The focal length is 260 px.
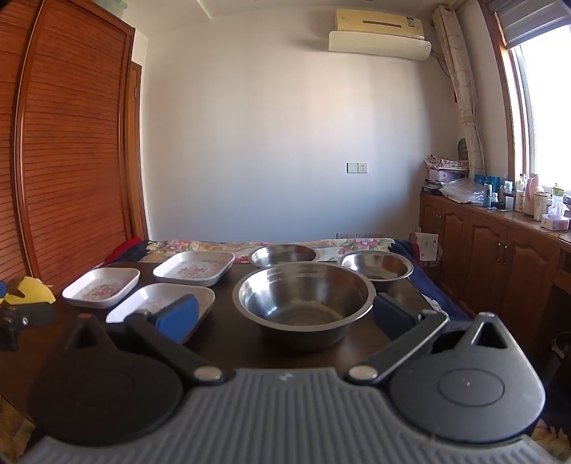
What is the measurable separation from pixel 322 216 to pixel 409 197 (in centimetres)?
78.5

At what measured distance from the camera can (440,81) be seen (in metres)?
1.817

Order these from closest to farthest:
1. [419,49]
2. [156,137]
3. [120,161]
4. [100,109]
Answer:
[100,109], [120,161], [419,49], [156,137]

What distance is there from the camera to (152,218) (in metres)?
2.270

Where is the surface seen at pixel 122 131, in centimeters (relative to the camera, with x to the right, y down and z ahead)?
(-87.4, -54.9, 112.7)

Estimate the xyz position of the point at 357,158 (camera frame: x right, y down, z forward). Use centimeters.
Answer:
(57.8, -62.7, 206.5)

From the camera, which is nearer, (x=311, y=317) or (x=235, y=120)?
(x=311, y=317)

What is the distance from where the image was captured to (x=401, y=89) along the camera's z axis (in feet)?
6.181

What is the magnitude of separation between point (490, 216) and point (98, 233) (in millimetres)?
2023

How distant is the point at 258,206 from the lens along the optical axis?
2202 mm

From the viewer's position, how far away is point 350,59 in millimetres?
1855

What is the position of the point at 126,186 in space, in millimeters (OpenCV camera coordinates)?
(-867, -262, 1214)

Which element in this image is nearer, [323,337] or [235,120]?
[323,337]

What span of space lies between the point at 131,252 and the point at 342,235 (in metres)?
1.639

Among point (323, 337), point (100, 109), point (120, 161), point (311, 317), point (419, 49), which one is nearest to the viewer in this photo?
point (323, 337)

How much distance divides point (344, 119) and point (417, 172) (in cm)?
76.7

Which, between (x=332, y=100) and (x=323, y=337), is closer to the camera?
(x=323, y=337)

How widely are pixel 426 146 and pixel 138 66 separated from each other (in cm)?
274.2

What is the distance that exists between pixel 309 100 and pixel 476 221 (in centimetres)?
155.6

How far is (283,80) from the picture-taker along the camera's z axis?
1.939 metres

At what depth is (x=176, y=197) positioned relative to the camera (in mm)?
2217

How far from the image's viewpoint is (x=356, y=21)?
158.0 centimetres

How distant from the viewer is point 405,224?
2161 millimetres
